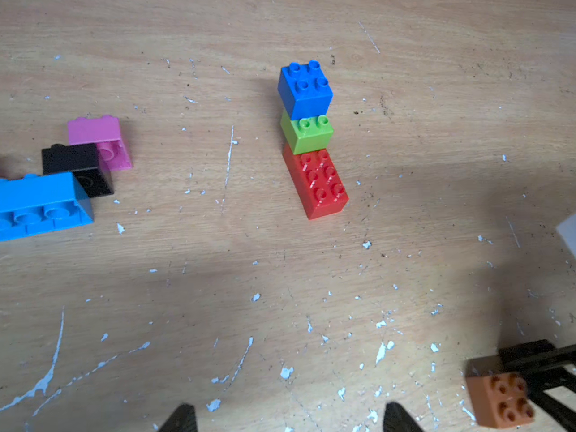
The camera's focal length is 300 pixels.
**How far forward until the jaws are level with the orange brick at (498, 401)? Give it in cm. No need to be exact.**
It's 8 cm.

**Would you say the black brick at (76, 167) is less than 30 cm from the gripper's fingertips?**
yep

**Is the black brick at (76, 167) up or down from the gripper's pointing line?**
For pointing at the black brick at (76, 167), the required vertical shift in the tool frame is up.

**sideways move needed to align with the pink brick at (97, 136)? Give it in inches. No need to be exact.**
Just about 5 in to the left.

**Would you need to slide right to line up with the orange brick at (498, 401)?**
yep

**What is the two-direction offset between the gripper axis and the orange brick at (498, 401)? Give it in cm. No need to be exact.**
It's 15 cm to the right and 10 cm down.

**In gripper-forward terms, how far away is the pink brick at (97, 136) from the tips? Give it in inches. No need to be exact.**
Still 6 in.

